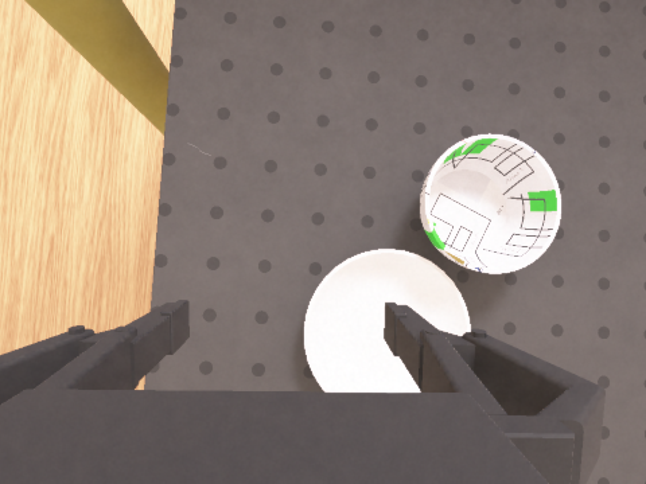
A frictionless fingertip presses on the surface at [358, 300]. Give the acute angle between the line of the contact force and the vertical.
2 degrees
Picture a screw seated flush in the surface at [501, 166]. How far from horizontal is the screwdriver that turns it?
24 degrees
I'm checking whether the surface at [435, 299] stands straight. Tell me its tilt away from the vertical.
52 degrees
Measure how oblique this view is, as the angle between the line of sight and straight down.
6 degrees
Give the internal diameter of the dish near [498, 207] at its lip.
108 millimetres
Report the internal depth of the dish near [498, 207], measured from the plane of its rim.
42 millimetres
